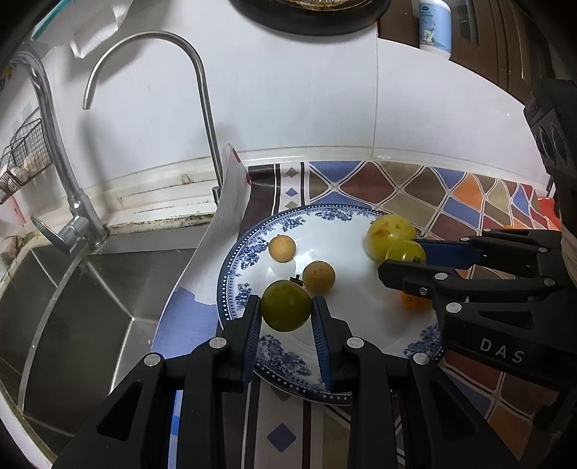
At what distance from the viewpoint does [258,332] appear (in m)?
0.104

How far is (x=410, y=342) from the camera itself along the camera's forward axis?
13.6 cm

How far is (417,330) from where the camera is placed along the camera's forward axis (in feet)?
0.467

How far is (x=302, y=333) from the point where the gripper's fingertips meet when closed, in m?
0.042

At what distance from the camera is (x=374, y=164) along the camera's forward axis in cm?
30.1

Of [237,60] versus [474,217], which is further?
[474,217]

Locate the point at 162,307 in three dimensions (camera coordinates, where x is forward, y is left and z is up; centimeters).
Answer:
(21.1, 13.5, -6.8)

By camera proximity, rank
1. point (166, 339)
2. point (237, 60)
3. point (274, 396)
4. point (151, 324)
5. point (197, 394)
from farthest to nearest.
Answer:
1. point (237, 60)
2. point (151, 324)
3. point (166, 339)
4. point (274, 396)
5. point (197, 394)

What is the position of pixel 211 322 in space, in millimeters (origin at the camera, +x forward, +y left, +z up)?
(173, 62, -65)

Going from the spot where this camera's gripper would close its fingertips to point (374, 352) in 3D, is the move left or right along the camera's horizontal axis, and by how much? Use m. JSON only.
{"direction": "right", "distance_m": 0.033}

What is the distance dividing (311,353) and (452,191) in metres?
0.371

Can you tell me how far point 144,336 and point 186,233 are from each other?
161 mm

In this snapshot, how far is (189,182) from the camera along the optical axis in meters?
0.331

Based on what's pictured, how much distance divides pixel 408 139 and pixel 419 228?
16.5 centimetres

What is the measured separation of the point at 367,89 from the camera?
24.8 centimetres

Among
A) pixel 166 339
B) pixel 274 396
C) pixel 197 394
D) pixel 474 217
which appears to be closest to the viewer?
pixel 197 394

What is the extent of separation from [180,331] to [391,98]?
0.397m

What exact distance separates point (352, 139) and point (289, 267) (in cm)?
23.1

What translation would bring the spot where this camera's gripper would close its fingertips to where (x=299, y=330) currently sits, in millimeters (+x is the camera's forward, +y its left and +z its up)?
(27, -11, -29)

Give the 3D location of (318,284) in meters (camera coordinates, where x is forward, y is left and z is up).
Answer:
(0.176, -0.027, -0.031)

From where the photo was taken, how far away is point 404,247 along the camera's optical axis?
0.129 metres

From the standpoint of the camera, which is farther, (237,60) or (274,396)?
(237,60)

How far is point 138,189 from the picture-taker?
331 millimetres

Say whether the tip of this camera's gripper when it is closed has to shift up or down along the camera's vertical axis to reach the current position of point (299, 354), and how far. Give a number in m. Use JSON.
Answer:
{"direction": "down", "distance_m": 0.041}

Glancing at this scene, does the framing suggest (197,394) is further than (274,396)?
No

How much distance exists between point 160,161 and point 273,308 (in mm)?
340

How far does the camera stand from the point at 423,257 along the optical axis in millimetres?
124
